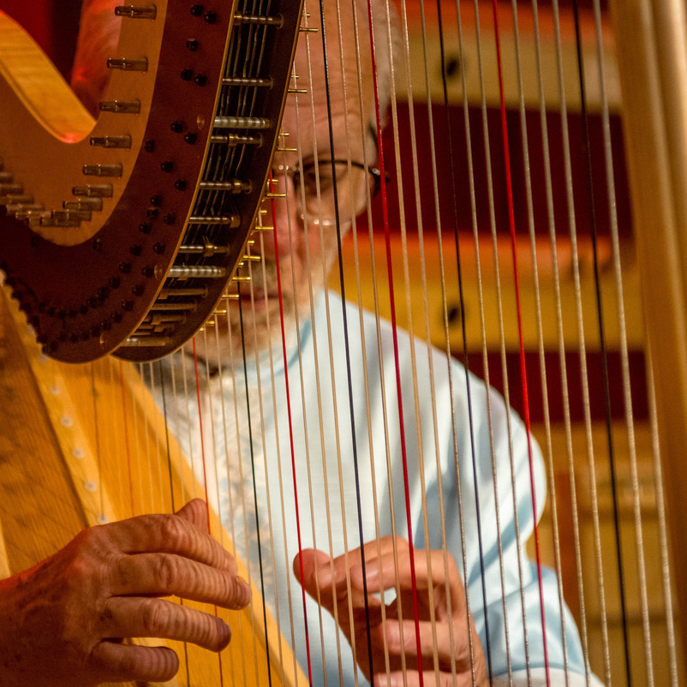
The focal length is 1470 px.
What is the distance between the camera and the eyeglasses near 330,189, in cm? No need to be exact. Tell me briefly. The range from the camera to the eyeglasses near 330,189 is 109 centimetres.
